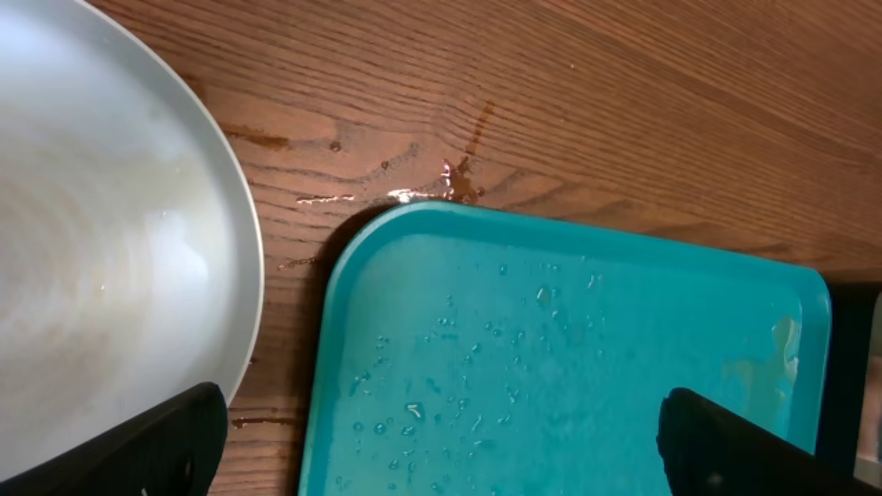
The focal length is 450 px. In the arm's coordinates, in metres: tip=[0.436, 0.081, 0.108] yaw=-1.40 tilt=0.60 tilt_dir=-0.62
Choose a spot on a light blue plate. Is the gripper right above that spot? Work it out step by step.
Light blue plate: at (518, 328)
Spot straight below the gripper: (331, 315)
Offset right in the image: about 0.103 m
Offset up in the image: about -0.017 m
Image right, in the arm's axes = (cos(yaw), sin(yaw)) = (cos(-1.40), sin(-1.40)) = (0.170, -0.985)
Image up, in the arm's axes = (-sin(yaw), cos(yaw)) = (0.985, 0.170)
Move = offset right * image right + offset up * image up = 0.103 * (0.170, -0.985) + (-0.017) * (0.985, 0.170) = (0.001, -0.104) m
Goal = tip + move = (0.436, 0.081) + (0.001, -0.104) = (0.437, -0.023) m
Length of the move = sqrt(0.001^2 + (-0.104)^2) = 0.104 m
Lined up (within 0.02 m)? 0.104 >= 0.02, so no
